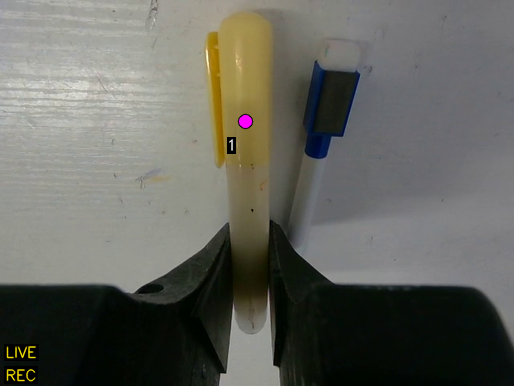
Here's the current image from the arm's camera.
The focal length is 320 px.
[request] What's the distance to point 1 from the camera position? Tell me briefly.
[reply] Looking through the camera, point 1 is about 9.6 cm away.
